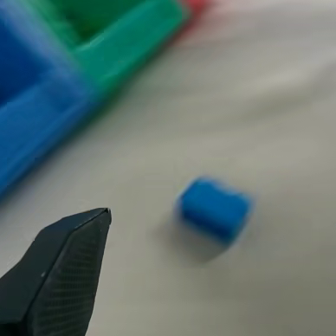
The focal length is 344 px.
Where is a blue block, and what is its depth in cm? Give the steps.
Location: (215, 207)
Edges: (182, 192), (244, 224)
Apparent size = √((244 - 182)² + (224 - 192)²) = 70 px
True size ≈ 3.4 cm
Depth = focal length · true size / apparent size = 344 · 3.4 / 70 = 16.7 cm
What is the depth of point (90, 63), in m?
0.197
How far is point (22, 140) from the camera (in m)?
0.168
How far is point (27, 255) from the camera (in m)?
0.067
